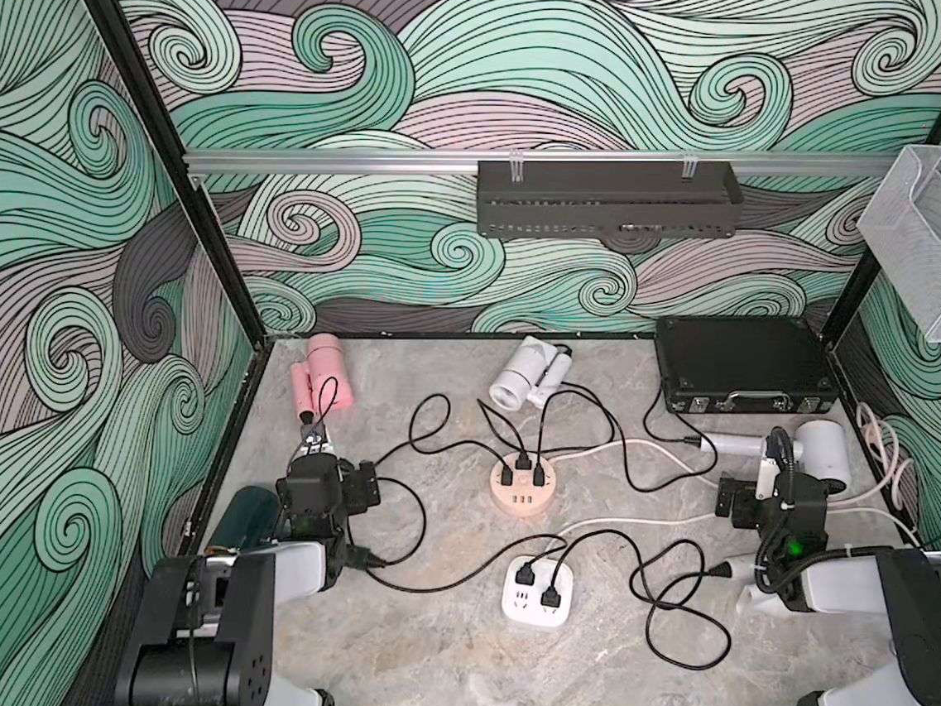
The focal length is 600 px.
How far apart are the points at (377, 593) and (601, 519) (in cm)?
36.3
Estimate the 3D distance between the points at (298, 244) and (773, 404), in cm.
91.2
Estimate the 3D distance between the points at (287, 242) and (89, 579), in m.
0.625
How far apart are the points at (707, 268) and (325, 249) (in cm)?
72.9
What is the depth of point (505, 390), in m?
1.076
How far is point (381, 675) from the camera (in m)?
0.818
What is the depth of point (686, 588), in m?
0.894
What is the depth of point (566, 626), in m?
0.857
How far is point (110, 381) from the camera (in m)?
0.835
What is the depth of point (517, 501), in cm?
96.0
